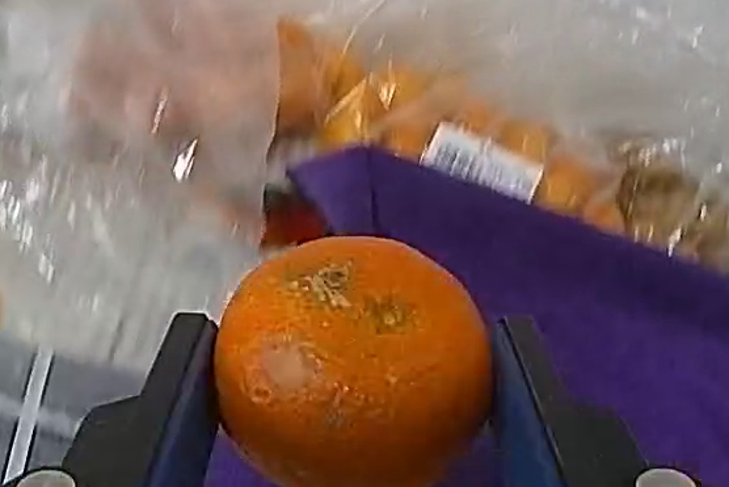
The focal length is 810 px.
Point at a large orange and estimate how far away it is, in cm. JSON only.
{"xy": [348, 353], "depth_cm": 10.1}
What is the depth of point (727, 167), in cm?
42.2
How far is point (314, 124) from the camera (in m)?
0.406
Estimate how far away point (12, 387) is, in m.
0.238
